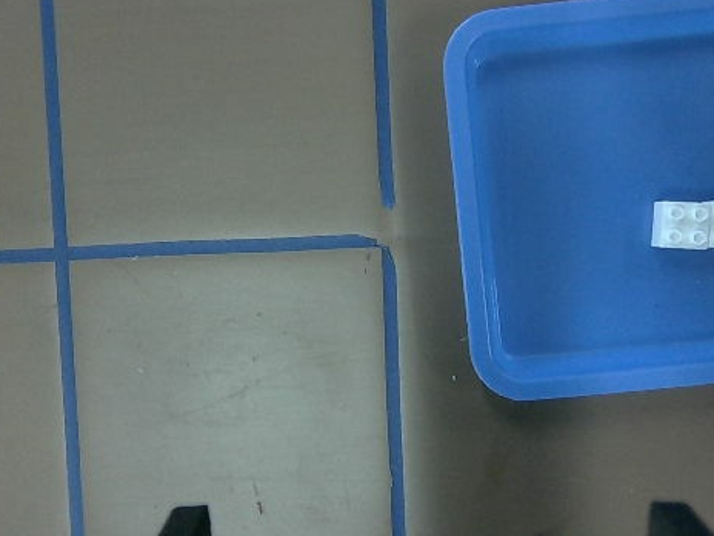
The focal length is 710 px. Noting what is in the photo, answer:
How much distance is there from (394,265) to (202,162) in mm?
157

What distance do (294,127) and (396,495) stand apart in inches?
10.93

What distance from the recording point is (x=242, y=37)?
0.51 meters

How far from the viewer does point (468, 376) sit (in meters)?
0.52

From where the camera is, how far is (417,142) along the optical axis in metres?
0.51

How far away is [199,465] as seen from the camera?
53.2 cm

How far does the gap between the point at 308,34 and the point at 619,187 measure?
246mm

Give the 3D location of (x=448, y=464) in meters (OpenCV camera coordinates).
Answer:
(0.067, 0.143, 0.522)

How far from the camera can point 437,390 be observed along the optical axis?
518 millimetres

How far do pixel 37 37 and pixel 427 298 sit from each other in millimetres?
337

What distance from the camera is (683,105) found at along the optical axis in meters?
0.49

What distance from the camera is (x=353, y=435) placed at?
524mm

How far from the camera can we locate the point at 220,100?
51.3 cm

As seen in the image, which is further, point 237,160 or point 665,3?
point 237,160

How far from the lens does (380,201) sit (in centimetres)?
51.2

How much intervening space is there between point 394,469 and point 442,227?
0.18 metres

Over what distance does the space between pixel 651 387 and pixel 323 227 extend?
0.824 ft

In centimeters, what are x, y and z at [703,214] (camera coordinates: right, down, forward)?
(23.6, -3.6, 47.8)

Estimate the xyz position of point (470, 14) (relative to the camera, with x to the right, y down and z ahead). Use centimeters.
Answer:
(8.0, -17.9, 49.9)

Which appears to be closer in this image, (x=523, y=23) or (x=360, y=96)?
(x=523, y=23)

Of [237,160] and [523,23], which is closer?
[523,23]
